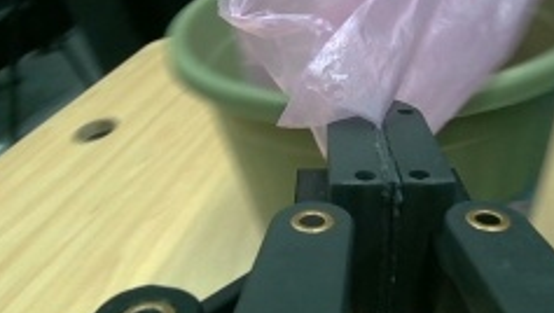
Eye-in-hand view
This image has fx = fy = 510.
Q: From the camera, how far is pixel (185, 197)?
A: 47.3 cm.
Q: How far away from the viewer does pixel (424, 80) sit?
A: 12.6 cm.
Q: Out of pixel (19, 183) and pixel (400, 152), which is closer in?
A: Pixel (400, 152).
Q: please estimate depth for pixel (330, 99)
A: 11.4 cm.
